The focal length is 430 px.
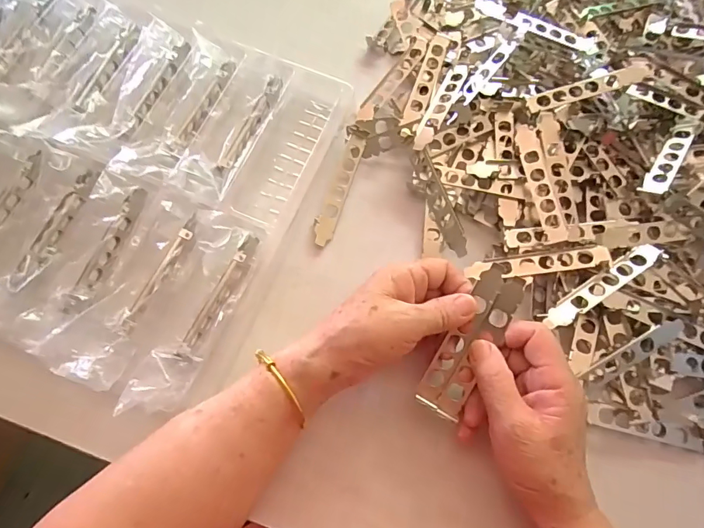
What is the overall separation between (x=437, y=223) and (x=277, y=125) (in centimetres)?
18.6

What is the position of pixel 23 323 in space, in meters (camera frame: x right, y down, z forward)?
(-0.257, 0.047, 0.333)

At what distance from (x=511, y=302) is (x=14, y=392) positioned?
465mm

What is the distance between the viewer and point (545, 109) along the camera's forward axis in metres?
0.408

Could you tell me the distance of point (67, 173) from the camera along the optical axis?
37.0 centimetres

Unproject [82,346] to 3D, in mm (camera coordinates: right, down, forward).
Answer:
(-209, 64, 332)

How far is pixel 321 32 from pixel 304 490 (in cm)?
71.4

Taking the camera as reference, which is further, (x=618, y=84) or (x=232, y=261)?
(x=618, y=84)

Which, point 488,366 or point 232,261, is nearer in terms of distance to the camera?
point 488,366

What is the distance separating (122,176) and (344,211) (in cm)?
19.8

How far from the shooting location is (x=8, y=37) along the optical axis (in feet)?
1.400

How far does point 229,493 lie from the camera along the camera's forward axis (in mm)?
293

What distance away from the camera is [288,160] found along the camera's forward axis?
0.422 metres

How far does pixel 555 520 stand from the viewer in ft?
0.951

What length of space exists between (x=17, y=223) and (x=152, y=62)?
19.1 cm

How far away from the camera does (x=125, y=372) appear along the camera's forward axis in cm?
33.1

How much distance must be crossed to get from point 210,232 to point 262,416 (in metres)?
0.155

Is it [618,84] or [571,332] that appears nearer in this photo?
[571,332]

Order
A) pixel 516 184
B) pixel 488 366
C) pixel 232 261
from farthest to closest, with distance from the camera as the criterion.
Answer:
pixel 516 184, pixel 232 261, pixel 488 366

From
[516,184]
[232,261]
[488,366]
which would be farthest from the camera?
[516,184]

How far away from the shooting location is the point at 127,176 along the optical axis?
372 millimetres

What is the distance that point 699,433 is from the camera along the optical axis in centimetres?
36.3

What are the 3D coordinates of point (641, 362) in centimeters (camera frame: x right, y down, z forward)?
(23.9, 8.2, 36.2)
